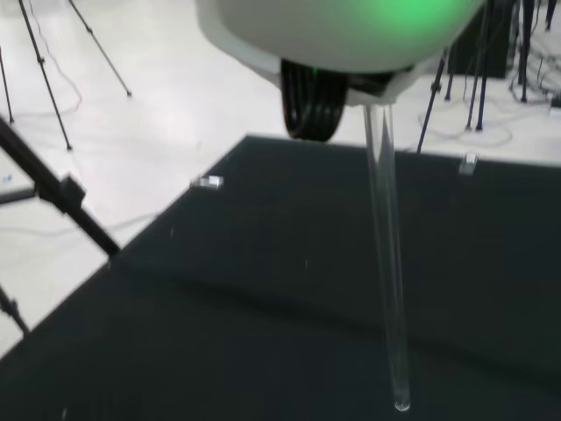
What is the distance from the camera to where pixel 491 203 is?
0.64 metres

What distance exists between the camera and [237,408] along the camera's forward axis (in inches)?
17.36

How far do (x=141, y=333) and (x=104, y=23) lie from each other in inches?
179.54

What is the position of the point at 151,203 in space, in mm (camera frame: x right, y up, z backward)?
(-518, 29, -2106)

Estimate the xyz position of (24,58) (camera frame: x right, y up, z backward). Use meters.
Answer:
(-1.889, 1.123, -3.960)

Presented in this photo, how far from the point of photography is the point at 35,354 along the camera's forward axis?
518 mm

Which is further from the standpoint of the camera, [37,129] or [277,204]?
[37,129]

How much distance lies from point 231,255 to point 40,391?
0.758 feet

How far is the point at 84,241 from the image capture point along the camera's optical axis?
192.4cm

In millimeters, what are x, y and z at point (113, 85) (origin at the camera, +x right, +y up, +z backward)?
(-1033, 769, -3287)

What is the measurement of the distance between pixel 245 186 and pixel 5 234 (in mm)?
1622

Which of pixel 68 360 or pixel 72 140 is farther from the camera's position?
pixel 72 140

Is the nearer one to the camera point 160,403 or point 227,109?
point 160,403

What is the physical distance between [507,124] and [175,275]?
220.8cm

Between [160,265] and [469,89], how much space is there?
2.54 metres

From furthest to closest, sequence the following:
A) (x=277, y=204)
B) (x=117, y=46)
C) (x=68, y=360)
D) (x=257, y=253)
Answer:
(x=117, y=46) → (x=277, y=204) → (x=257, y=253) → (x=68, y=360)

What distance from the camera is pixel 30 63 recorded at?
150.78 inches

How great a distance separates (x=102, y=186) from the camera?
226.4 centimetres

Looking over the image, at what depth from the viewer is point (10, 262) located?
186.8 centimetres

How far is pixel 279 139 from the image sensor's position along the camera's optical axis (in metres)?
0.84

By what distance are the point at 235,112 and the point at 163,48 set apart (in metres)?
1.37

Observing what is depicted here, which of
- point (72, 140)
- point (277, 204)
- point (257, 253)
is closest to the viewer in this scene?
point (257, 253)

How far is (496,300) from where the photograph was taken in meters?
0.51
